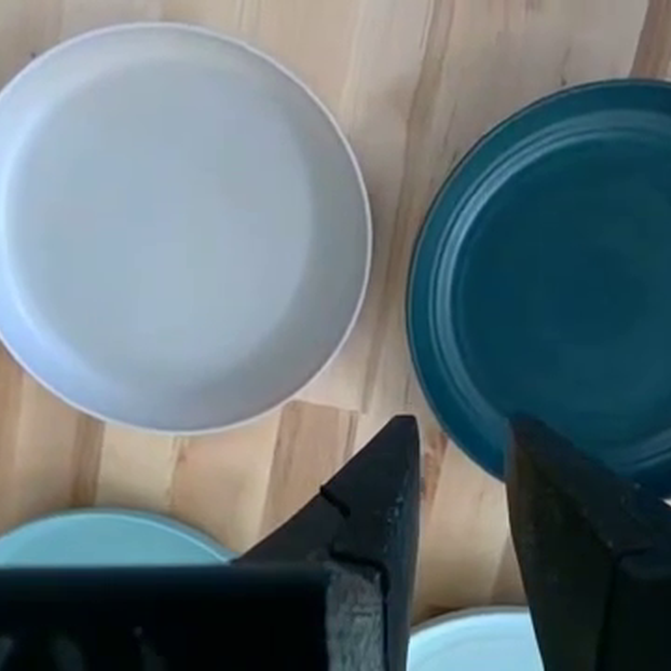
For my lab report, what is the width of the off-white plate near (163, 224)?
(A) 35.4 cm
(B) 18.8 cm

B

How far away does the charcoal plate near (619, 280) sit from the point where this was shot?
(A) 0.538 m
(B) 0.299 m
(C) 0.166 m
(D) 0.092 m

B

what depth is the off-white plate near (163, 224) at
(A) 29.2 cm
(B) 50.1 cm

A

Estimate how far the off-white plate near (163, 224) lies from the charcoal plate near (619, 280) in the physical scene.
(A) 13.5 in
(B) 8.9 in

B

